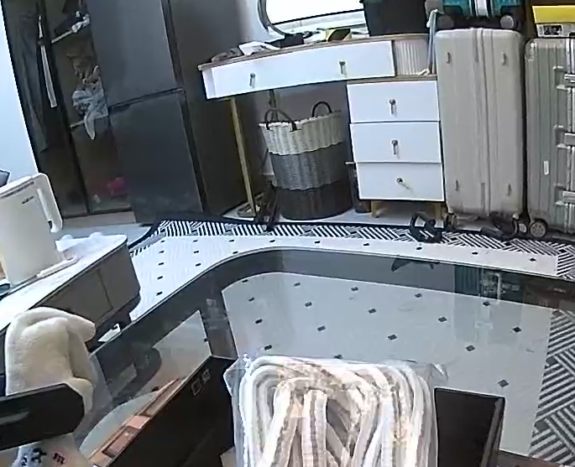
**Q: distance between pixel (452,241) and pixel (274,406), in metres?**
1.75

**farther from camera: pixel (274,406) than pixel (452,241)?**
no

**Which of pixel (61,382) and pixel (235,198) is at the front, depth-wise?**
pixel (61,382)

**Tell me the distance from the camera to pixel (558,164). I need it in metres.**
1.61

**How far is pixel (15,132) from where the picture was taken, in metres?**
2.97

